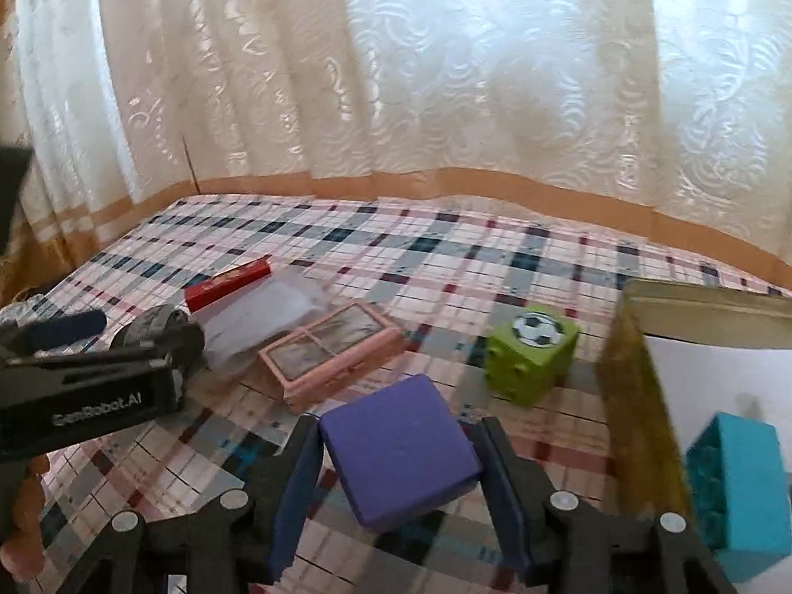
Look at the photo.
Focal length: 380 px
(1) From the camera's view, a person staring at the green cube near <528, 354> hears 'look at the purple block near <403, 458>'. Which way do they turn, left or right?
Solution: left
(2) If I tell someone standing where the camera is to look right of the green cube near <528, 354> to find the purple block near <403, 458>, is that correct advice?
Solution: no
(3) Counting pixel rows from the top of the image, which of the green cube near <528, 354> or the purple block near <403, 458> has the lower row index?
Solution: the green cube
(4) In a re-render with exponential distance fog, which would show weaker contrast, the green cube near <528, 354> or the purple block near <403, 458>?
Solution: the green cube
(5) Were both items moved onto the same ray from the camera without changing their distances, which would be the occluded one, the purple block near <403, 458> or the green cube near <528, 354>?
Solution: the green cube
